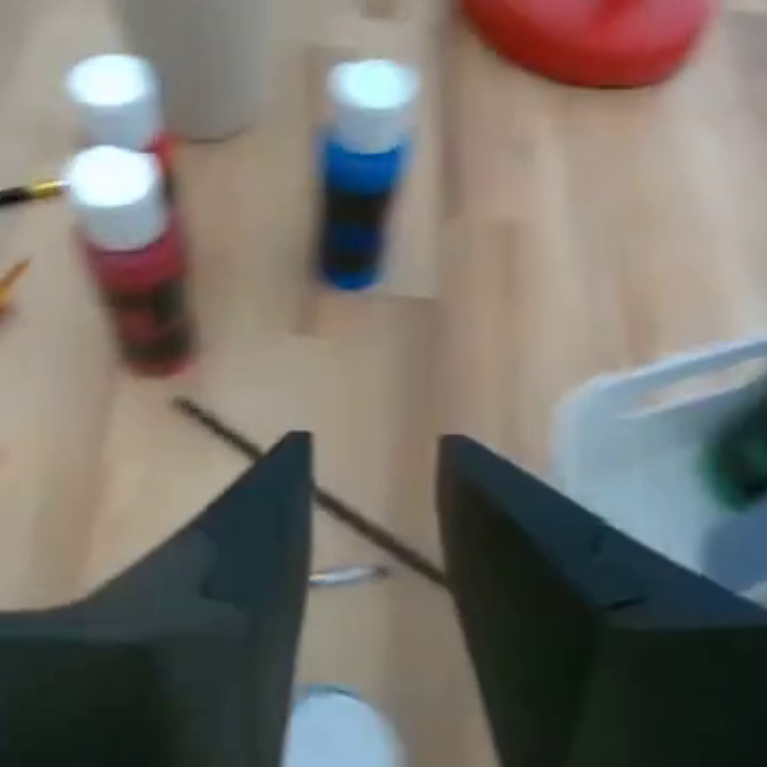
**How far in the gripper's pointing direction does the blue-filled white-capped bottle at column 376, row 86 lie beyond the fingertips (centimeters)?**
about 16.3 cm

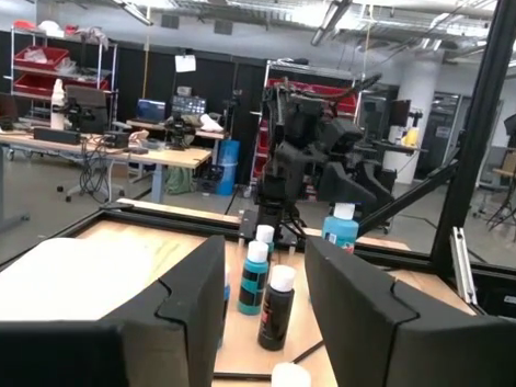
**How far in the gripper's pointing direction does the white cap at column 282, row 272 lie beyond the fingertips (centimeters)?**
about 26.2 cm

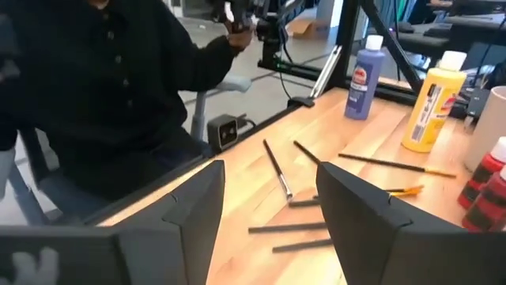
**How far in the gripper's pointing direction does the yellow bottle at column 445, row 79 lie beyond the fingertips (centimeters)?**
about 28.9 cm

